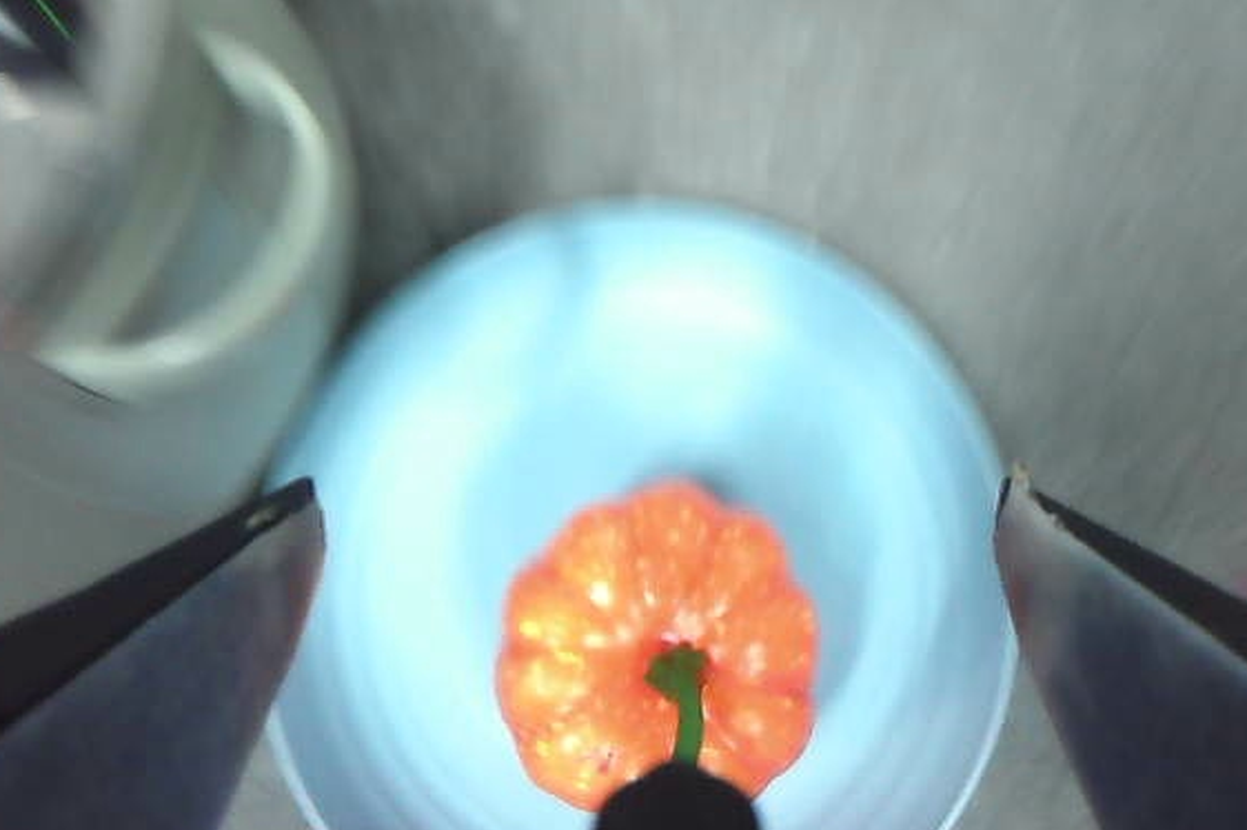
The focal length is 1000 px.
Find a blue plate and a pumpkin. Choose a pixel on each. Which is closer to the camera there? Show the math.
Blue plate: pixel (595, 349), depth ≈ 30.7 cm
Pumpkin: pixel (660, 624), depth ≈ 22.6 cm
Depths: 22.6 < 30.7
Closer: pumpkin
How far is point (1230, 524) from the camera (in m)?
0.285
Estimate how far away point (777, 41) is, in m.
0.345
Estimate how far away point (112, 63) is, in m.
0.186
